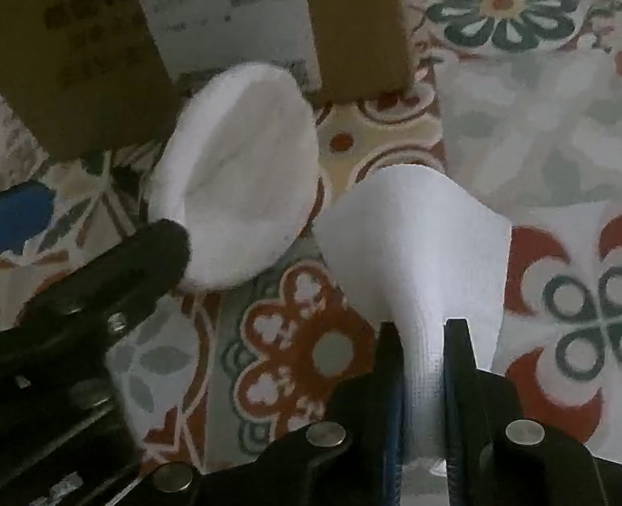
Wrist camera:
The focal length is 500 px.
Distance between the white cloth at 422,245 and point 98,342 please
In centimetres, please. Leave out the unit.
8.2
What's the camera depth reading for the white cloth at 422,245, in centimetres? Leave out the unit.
12.6
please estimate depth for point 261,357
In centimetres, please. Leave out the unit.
17.9
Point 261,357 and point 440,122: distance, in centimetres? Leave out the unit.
12.8
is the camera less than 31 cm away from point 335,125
yep
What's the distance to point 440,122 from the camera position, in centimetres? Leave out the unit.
21.5
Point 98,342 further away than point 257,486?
yep
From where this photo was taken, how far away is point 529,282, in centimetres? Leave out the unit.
16.2
